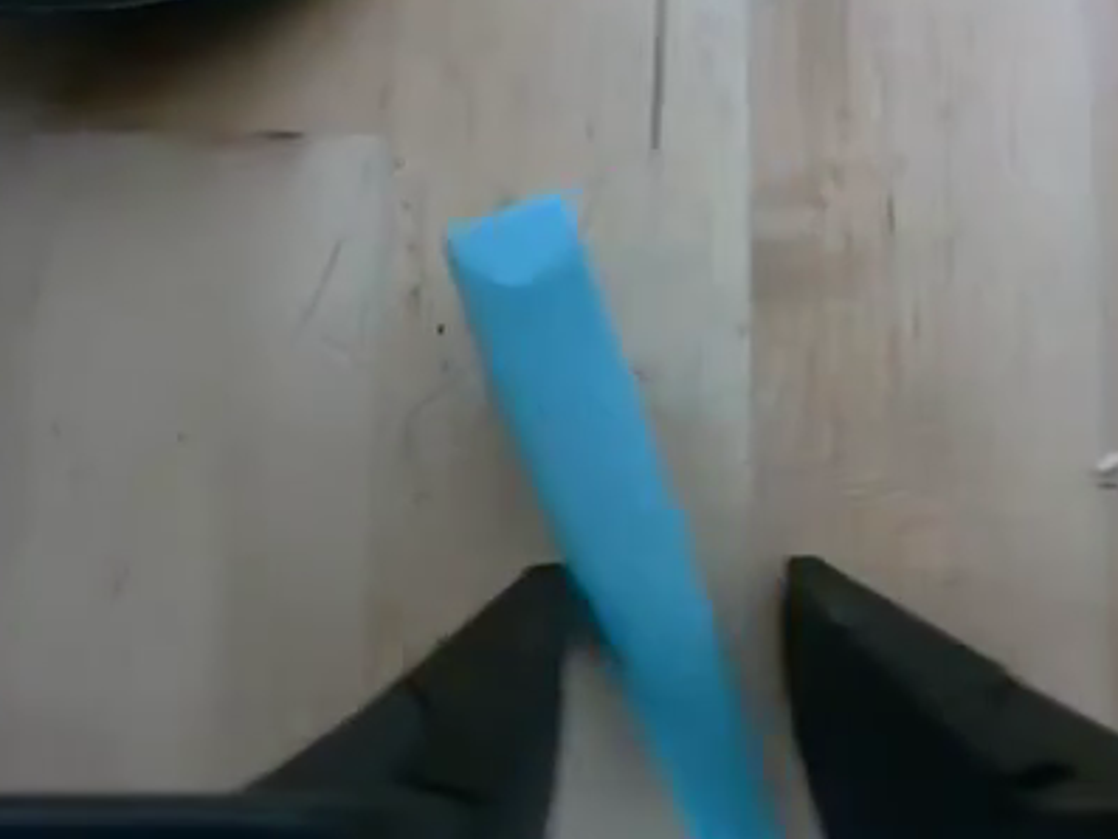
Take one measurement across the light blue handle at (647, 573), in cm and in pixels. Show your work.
Actual size ≈ 1.1 cm
Edge pixels: (586, 597), (691, 557)
Size in pixels = √((691 − 586)² + (597 − 557)²) = 112 px
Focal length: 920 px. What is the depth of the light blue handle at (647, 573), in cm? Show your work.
Distance = focal length × actual size ÷ size in pixels = 920 × 1.1 ÷ 112 = 9.0 cm
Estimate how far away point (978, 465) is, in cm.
9.1
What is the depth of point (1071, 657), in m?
0.091
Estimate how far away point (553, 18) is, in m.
0.091
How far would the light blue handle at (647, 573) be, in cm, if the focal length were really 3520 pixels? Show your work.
Distance = focal length × actual size ÷ size in pixels = 3520 × 1.1 ÷ 112 = 34.6 cm
